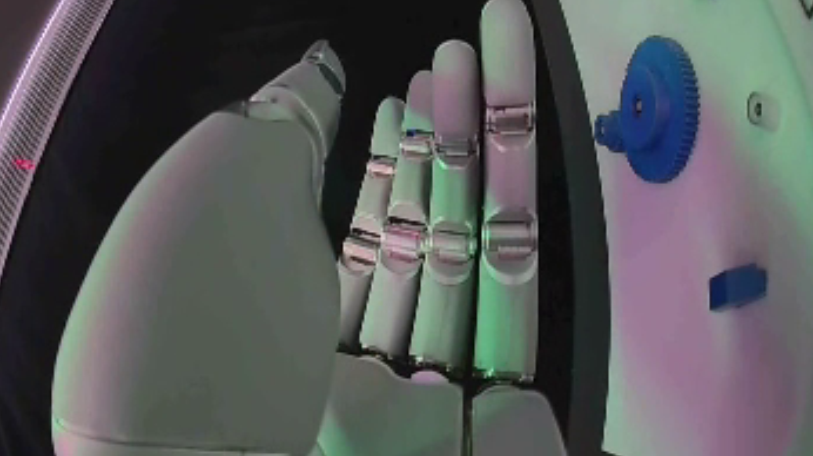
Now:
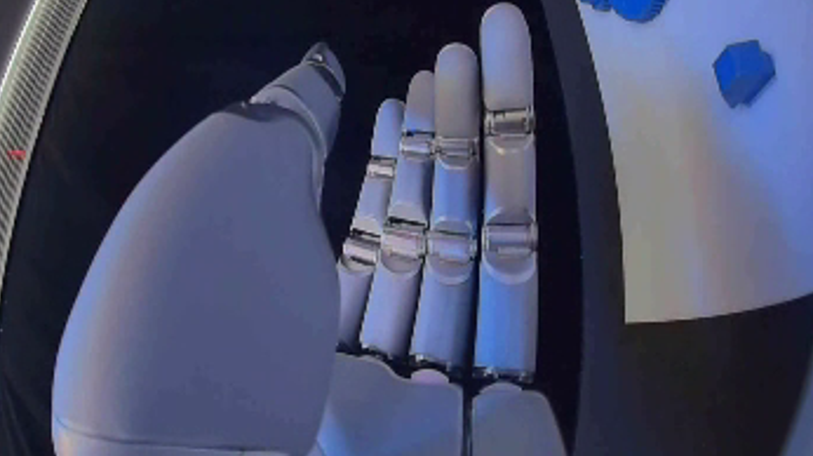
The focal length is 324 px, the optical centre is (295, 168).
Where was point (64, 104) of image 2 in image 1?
[73, 121]
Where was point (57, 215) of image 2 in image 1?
[58, 231]
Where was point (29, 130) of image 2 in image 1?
[36, 141]
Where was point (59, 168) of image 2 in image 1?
[64, 184]
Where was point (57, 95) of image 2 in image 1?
[67, 110]
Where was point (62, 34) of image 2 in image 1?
[76, 49]
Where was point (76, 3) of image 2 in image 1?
[93, 20]
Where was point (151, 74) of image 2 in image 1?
[162, 107]
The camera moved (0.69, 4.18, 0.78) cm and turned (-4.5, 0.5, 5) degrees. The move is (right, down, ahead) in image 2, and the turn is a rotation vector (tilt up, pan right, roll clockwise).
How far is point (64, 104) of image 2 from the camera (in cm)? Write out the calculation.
In image 1: (73, 121)
Lens distortion: too large to triangulate
Depth ≈ 102.1 cm
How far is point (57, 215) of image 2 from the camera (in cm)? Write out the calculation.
In image 1: (58, 231)
Lens distortion: too large to triangulate
Depth ≈ 89.3 cm
